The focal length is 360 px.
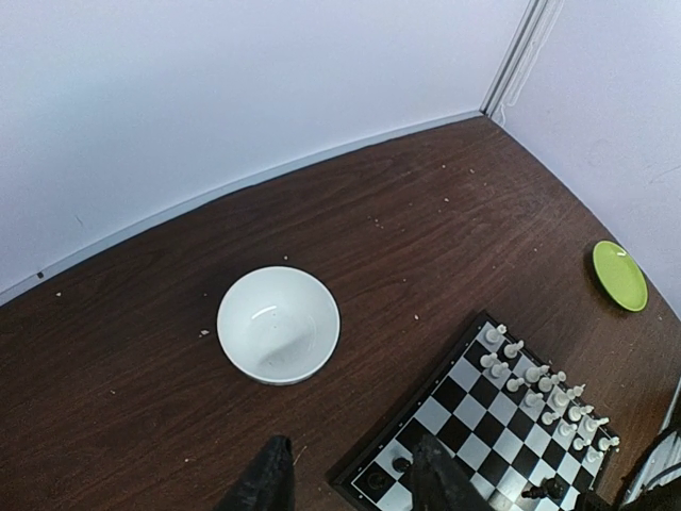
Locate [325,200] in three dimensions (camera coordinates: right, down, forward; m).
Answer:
(-0.036, -0.095, 0.515)

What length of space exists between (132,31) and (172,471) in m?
0.441

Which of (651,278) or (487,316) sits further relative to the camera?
(651,278)

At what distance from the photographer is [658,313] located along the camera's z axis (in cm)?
53.1

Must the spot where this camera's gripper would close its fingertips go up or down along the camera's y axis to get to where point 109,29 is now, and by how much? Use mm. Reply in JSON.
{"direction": "up", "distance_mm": 283}

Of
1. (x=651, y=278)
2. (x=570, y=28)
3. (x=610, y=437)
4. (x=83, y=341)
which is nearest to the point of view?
(x=83, y=341)

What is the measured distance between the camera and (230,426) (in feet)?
1.074

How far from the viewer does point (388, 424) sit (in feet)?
1.134

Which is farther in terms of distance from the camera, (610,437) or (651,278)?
(651,278)

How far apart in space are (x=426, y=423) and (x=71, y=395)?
39.4cm

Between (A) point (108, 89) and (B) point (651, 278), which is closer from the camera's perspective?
(A) point (108, 89)

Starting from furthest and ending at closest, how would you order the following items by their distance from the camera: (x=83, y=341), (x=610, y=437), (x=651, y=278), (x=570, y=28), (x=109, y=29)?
1. (x=651, y=278)
2. (x=570, y=28)
3. (x=610, y=437)
4. (x=83, y=341)
5. (x=109, y=29)

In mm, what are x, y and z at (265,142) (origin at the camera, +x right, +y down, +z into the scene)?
(-125, -184, 501)

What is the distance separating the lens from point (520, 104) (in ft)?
2.446

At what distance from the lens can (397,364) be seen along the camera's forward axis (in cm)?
39.7

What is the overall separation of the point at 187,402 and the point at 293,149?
0.404 meters

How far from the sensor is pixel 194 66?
339mm

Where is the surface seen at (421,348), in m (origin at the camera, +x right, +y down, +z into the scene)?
(0.085, 0.098, 0.414)

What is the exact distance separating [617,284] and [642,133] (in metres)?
0.320

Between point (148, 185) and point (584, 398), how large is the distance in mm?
667

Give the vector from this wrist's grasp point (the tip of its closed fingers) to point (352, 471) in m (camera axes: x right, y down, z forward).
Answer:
(0.002, 0.146, 0.218)

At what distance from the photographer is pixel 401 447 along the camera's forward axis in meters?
0.330

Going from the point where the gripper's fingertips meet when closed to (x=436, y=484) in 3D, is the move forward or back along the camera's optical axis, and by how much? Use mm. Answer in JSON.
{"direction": "back", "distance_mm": 27}

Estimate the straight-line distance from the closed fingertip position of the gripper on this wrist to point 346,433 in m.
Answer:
0.279

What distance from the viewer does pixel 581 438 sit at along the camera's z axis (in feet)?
1.173

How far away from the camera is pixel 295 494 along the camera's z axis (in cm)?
30.1

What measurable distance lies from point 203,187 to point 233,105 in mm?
133
